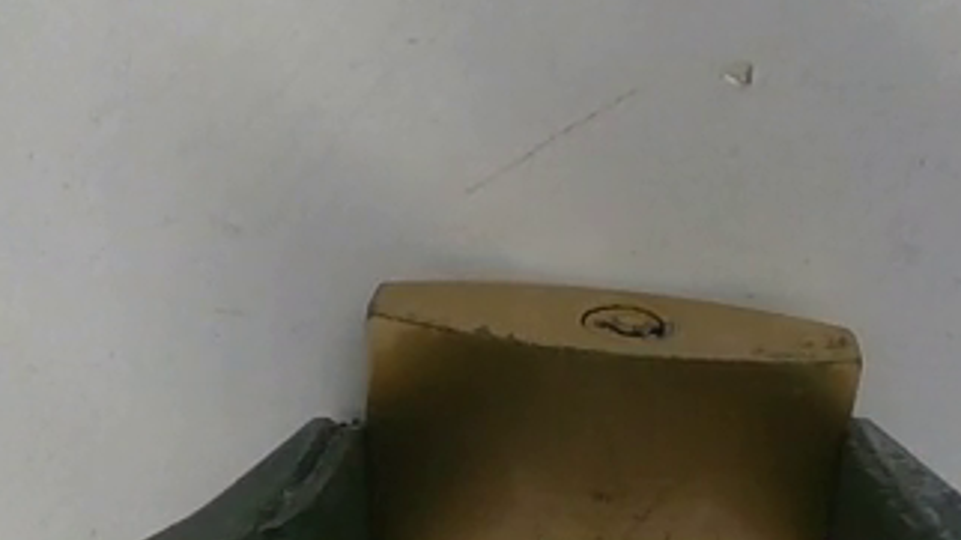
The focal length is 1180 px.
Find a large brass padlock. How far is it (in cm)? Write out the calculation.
Pixel: (601, 469)
Edge pixels: (370, 455), (827, 497)
Size in the image = sqrt((827 - 370)^2 + (497 - 455)^2) = 459 px
Actual size ≈ 5.4 cm
Depth = focal length * actual size / size in the image = 1180 * 5.4 / 459 = 13.9 cm
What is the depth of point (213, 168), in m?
0.139
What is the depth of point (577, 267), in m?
0.142
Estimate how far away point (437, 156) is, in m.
0.137
